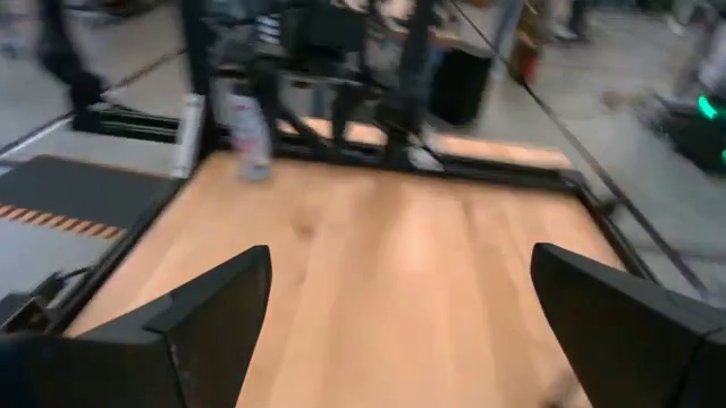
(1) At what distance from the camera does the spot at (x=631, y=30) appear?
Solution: ~5.02 meters
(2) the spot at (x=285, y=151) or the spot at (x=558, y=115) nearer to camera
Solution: the spot at (x=285, y=151)
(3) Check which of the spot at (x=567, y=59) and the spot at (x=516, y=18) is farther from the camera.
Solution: the spot at (x=567, y=59)
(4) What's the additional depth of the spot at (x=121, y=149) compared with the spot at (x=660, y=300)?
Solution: ~1.96 meters
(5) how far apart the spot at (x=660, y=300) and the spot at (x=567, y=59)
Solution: ~5.62 meters
